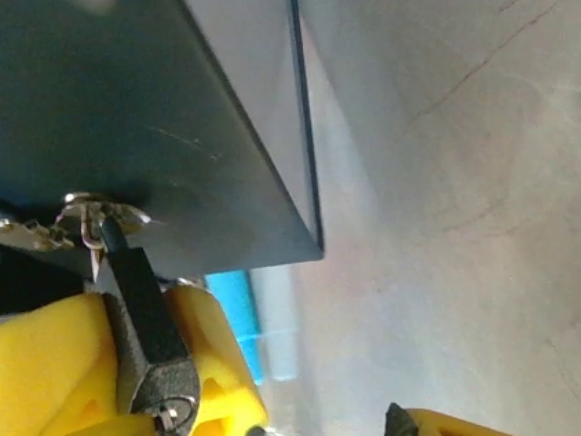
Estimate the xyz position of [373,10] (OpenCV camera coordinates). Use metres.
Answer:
(0.025, -0.063, 0.167)

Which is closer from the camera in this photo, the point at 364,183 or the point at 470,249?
the point at 470,249

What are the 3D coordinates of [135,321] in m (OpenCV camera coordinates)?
(-0.026, 0.017, 0.089)

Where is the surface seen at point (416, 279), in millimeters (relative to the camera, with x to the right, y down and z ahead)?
(37, 19, 163)

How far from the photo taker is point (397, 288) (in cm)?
17.6

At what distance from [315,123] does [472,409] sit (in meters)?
0.134

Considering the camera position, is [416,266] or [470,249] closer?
[470,249]

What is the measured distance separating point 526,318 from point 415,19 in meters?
0.081

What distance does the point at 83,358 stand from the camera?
0.092 m

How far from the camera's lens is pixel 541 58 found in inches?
4.07

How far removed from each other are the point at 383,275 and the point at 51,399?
12.1 centimetres

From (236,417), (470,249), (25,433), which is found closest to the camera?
(25,433)

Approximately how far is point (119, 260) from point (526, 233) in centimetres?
8.2

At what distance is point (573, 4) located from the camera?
0.095 meters

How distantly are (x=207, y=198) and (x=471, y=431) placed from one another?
0.071 metres

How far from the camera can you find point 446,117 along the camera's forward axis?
136 mm

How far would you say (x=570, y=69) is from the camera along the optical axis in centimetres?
9.7

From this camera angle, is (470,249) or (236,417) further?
(470,249)

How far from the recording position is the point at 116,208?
0.385ft

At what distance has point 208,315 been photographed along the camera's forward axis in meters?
0.108

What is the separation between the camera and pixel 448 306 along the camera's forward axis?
0.148m

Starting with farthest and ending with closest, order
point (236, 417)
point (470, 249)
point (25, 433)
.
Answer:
point (470, 249) > point (236, 417) > point (25, 433)

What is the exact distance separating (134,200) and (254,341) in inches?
14.04
